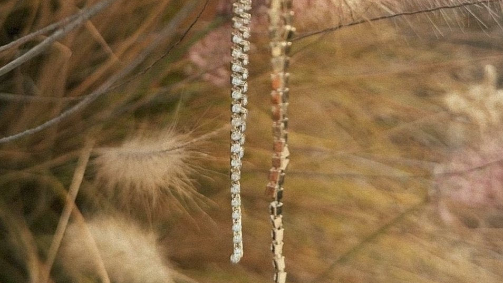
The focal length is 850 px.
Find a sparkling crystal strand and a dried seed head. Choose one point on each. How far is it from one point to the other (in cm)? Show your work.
Sparkling crystal strand: pixel (278, 97), depth ≈ 18.3 cm
Dried seed head: pixel (118, 253), depth ≈ 19.9 cm
Gap across the image ≈ 5.3 cm
Depth gap = 19.9 - 18.3 = 1.6 cm
Distance = sqrt(gap across the image^2 + depth gap^2) = sqrt(5.3^2 + 1.6^2) = 5.5 cm
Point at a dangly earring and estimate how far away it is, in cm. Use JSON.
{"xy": [240, 60], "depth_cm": 18.0}
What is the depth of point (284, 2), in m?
0.177
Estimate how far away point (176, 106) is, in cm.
21.7
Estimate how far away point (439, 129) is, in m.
0.228
